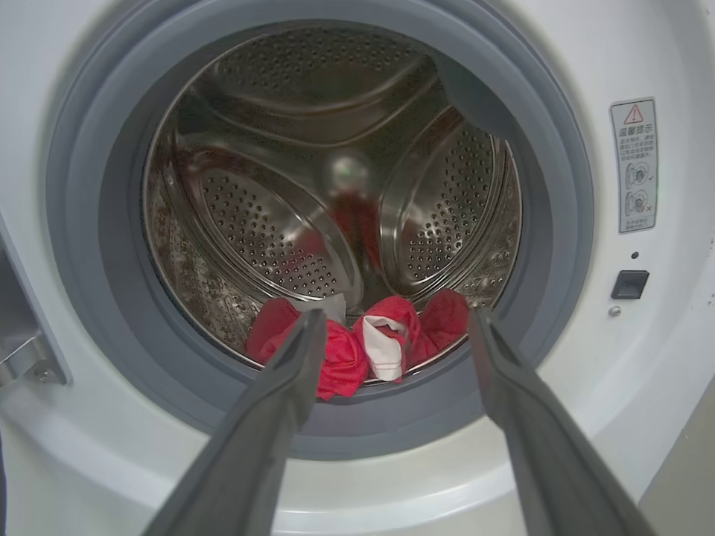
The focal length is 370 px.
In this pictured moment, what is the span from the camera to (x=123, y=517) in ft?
1.02

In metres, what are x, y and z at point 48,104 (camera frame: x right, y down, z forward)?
(-0.158, -0.084, 0.199)

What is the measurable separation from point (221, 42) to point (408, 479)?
0.36 meters

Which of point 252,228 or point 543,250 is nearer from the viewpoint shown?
point 543,250

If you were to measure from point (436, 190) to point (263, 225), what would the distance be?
0.29 m

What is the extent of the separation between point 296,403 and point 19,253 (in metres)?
0.24

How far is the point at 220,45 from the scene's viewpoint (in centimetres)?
19.3

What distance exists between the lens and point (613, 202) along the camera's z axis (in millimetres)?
219

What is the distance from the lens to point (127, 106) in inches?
7.79

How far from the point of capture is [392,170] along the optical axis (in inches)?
22.36

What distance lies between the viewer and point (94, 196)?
217mm

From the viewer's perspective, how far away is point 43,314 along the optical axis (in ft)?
0.82

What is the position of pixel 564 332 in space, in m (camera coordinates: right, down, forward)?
(0.161, 0.050, 0.263)

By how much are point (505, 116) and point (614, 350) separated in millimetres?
203

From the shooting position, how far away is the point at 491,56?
184 mm

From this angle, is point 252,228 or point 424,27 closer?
point 424,27

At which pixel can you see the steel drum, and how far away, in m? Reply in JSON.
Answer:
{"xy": [254, 224], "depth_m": 0.628}

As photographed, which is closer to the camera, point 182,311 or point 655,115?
point 655,115
